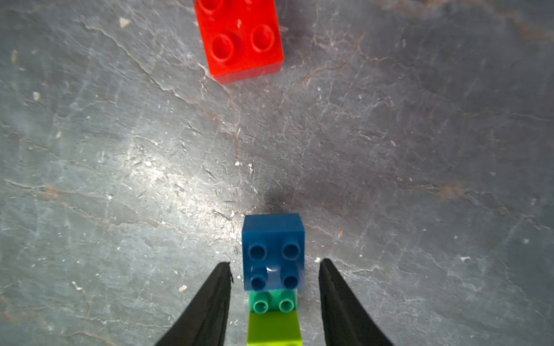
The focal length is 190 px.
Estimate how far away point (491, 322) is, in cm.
16.1
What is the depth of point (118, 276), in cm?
13.9
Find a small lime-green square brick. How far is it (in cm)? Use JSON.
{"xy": [274, 327], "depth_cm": 11.6}
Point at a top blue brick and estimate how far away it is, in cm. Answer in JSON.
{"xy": [274, 234], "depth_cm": 9.5}
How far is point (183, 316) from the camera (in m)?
0.06
